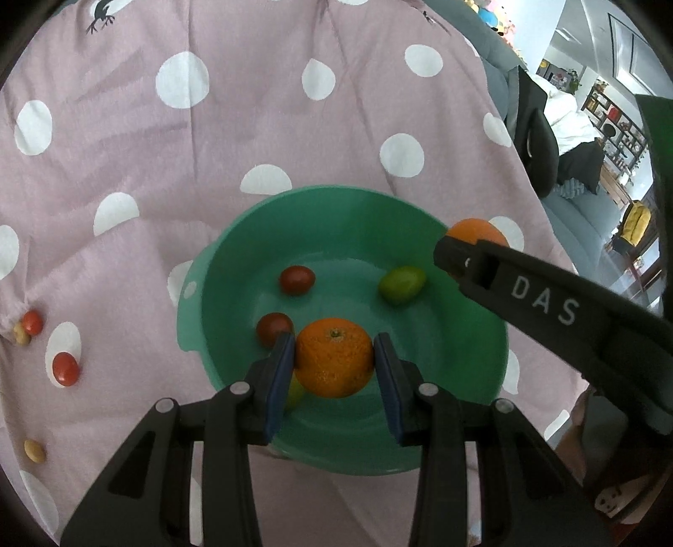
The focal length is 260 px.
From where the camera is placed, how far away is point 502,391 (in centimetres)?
22.3

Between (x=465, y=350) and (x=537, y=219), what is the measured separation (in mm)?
266

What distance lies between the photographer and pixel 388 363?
94mm

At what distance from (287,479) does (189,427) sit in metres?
0.086

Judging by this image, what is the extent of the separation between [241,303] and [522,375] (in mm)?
323

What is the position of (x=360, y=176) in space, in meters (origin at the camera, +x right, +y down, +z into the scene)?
(0.031, -0.134, 0.331)

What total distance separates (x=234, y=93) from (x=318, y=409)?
337mm

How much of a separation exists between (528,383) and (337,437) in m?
0.258

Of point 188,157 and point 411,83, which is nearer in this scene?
point 188,157

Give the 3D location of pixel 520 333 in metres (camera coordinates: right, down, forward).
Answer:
(0.237, 0.074, 0.266)

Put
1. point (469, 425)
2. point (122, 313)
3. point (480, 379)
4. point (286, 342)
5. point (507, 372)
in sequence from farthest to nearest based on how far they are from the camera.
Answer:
1. point (507, 372)
2. point (122, 313)
3. point (480, 379)
4. point (286, 342)
5. point (469, 425)

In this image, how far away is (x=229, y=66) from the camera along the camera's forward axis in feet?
0.663

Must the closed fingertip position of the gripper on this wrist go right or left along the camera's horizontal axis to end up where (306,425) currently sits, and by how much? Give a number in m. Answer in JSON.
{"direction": "left", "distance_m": 0.020}

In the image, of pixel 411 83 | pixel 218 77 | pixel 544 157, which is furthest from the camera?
pixel 544 157

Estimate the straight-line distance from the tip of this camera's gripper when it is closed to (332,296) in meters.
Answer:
0.099

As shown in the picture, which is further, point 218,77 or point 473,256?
point 218,77

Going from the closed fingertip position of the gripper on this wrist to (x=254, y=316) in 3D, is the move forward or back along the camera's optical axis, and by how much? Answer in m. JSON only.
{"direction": "forward", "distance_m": 0.062}

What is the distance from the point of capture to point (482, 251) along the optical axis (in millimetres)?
63

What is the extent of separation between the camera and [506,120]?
578 millimetres

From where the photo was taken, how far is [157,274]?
0.174m

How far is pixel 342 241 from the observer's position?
236 millimetres

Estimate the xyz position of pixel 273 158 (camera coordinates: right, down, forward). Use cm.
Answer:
(-8.4, -15.4, 30.9)

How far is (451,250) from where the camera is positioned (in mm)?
118

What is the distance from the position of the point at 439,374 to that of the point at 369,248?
0.130 metres

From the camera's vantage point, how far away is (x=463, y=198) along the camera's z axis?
321 mm

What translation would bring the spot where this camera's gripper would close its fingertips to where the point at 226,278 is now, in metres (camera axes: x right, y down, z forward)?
(-0.071, -0.033, 0.025)

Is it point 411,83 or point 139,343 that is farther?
point 411,83
